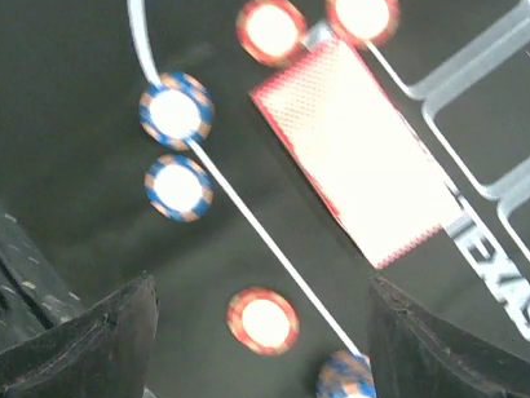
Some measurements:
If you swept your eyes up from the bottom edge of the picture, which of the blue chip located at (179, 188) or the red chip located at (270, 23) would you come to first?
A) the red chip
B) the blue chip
B) the blue chip
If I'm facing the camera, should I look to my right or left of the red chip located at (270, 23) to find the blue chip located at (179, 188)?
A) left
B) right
B) right
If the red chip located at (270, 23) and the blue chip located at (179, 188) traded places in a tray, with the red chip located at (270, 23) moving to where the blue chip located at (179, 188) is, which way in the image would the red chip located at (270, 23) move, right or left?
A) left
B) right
A) left
